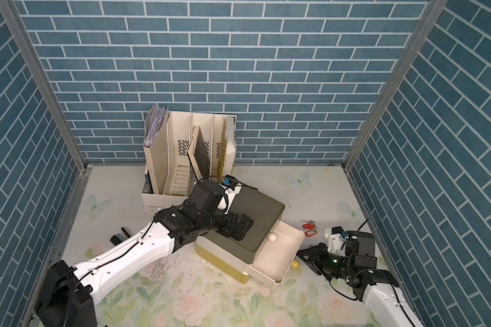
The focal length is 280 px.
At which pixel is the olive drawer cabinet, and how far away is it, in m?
(235, 257), 0.798 m
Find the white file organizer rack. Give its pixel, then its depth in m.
(188, 149), 0.992 m
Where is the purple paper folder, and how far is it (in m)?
(151, 130), 0.908 m
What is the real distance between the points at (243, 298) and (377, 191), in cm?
67.3
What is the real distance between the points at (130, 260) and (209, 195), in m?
0.206
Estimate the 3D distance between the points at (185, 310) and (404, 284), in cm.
74.1
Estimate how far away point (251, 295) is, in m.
0.875
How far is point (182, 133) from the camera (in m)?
1.118
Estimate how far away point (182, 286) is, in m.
0.893
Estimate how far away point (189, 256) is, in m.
0.959
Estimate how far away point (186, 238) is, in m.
0.568
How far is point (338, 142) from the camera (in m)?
1.190
